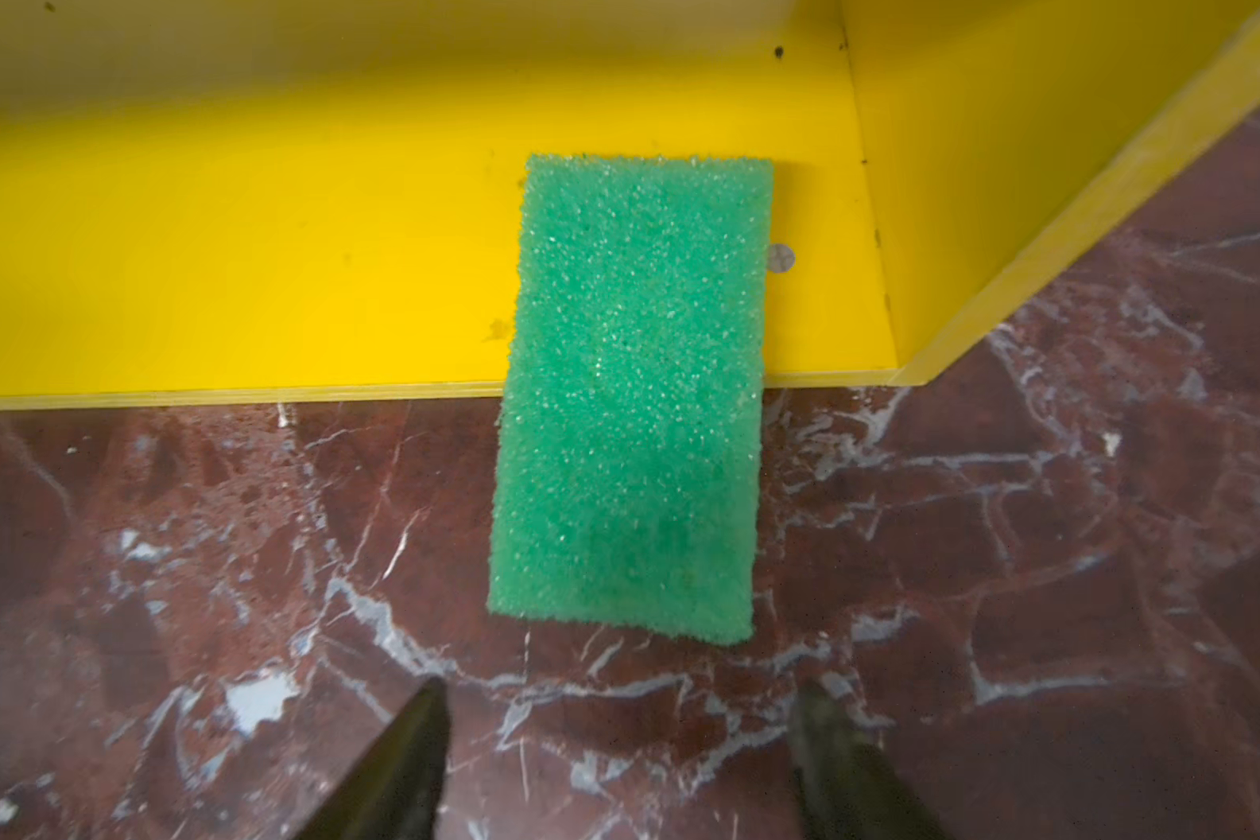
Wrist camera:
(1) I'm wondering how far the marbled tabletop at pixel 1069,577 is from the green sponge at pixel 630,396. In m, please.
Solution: about 0.125 m
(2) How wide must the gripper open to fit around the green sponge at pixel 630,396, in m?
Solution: about 0.068 m
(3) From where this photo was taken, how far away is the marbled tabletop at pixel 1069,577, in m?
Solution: about 0.142 m
